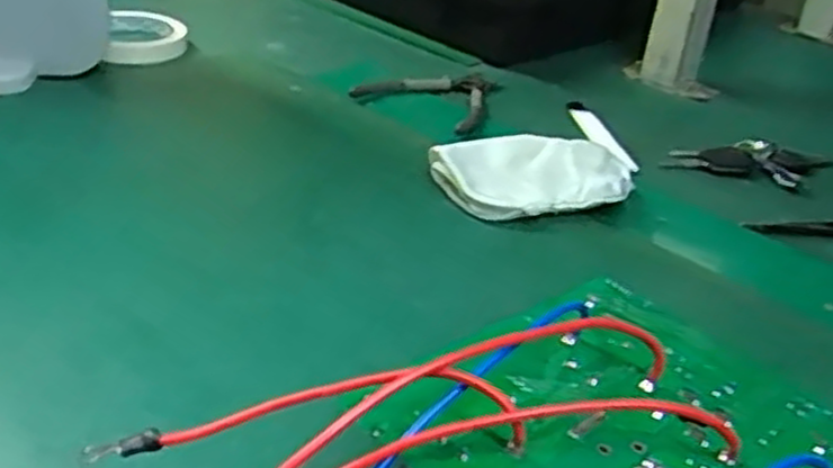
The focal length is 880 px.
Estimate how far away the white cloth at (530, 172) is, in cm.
60.4
